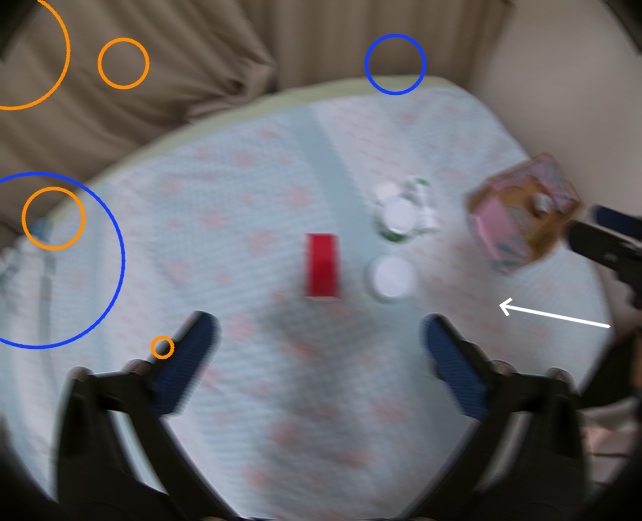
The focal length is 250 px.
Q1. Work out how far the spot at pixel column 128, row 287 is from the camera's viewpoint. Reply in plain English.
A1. The distance from the camera to the spot at pixel column 128, row 287 is 41.0 centimeters.

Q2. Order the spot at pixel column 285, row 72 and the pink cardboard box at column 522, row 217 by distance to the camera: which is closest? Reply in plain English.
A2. Between the spot at pixel column 285, row 72 and the pink cardboard box at column 522, row 217, the one that comes first in depth is the pink cardboard box at column 522, row 217.

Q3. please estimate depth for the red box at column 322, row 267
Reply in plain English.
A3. From the lens, the red box at column 322, row 267 is about 38.8 centimeters away.

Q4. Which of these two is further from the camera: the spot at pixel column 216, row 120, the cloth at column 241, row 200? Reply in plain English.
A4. Comparing how far the spot at pixel column 216, row 120 and the cloth at column 241, row 200 are from the camera, the farther is the spot at pixel column 216, row 120.

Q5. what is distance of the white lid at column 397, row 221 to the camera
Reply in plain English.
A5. The image puts the white lid at column 397, row 221 at a depth of 40.7 centimeters.

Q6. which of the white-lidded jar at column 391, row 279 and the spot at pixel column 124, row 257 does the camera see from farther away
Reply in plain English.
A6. Between the white-lidded jar at column 391, row 279 and the spot at pixel column 124, row 257, the more distant from the lens is the spot at pixel column 124, row 257.

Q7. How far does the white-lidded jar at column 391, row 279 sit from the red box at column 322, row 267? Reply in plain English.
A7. In the real scene, the red box at column 322, row 267 and the white-lidded jar at column 391, row 279 are separated by 11.2 centimeters, point to point.

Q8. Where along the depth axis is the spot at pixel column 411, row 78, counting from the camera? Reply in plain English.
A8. The camera is separated from the spot at pixel column 411, row 78 by 69.1 centimeters.

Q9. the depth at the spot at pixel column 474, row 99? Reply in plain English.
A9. Relative to the camera, the spot at pixel column 474, row 99 sits at a depth of 63.1 centimeters.

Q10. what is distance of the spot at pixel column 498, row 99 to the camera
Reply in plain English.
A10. The spot at pixel column 498, row 99 lies at roughly 66.6 centimeters from the camera.

